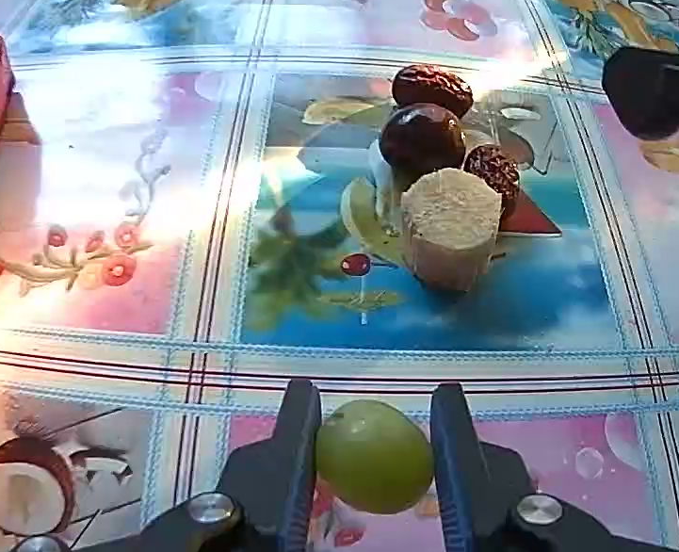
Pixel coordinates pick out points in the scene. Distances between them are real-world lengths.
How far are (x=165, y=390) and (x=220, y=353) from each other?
19 millimetres

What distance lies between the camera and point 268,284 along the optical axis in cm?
17.8

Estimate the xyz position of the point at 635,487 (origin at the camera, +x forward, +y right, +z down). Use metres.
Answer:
(0.145, 0.084, 0.062)

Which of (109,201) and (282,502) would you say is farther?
(109,201)

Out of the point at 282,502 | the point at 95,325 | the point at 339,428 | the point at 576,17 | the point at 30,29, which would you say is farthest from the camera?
the point at 576,17

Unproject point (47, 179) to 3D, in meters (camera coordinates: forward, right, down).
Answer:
(0.197, -0.110, -0.035)

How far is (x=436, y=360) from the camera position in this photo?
0.166 meters

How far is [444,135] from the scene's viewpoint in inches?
7.48

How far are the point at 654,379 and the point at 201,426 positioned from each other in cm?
13.9

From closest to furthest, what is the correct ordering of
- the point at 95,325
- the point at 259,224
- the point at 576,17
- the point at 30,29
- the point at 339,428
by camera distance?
the point at 339,428 < the point at 95,325 < the point at 259,224 < the point at 30,29 < the point at 576,17

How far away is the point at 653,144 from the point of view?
22.8cm

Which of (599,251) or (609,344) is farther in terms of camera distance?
(599,251)

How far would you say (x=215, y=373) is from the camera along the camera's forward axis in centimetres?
16.0

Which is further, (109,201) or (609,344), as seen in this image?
(109,201)

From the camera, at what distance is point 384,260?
18.5cm

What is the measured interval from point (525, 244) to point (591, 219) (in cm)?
3.2

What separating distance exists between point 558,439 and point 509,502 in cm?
8.4

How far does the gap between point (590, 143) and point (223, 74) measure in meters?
0.158

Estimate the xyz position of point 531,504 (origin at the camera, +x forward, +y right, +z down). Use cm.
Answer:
(7.6, 2.7, 3.3)

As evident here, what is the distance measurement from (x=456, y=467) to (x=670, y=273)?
0.147m

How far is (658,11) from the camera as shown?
0.306 m

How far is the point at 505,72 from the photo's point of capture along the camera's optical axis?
0.246 metres

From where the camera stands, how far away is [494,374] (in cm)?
16.4
